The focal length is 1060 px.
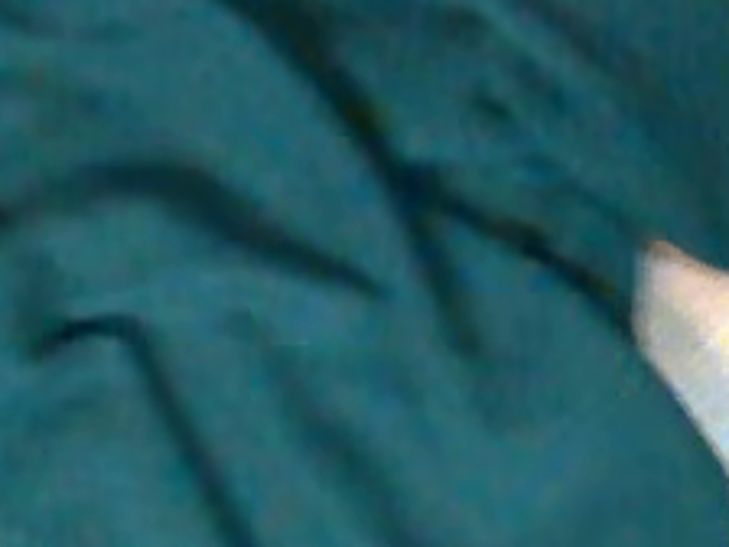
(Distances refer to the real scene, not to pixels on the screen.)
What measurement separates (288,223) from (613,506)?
0.364ft

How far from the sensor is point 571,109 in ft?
0.938

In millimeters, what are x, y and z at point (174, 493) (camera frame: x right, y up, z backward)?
(-50, -58, -272)

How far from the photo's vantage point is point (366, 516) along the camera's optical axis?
274 millimetres

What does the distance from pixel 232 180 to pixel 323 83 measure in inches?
1.40

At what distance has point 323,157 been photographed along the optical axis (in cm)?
27.8

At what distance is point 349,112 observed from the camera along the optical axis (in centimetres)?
28.4

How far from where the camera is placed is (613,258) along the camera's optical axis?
0.934 ft

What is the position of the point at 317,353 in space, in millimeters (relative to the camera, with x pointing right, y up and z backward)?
(-13, -21, -279)

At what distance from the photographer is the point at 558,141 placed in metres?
0.284

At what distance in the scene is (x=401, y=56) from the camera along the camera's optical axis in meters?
0.287

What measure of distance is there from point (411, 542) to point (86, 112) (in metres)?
0.143

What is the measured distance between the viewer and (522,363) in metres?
0.279

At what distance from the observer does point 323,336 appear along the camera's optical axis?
0.914ft

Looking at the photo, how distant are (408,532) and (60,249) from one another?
11.8 cm

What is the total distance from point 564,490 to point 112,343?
0.123 meters

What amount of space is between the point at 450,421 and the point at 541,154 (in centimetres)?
7.4

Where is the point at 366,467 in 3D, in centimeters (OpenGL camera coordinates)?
(0.0, -5.0, -27.6)
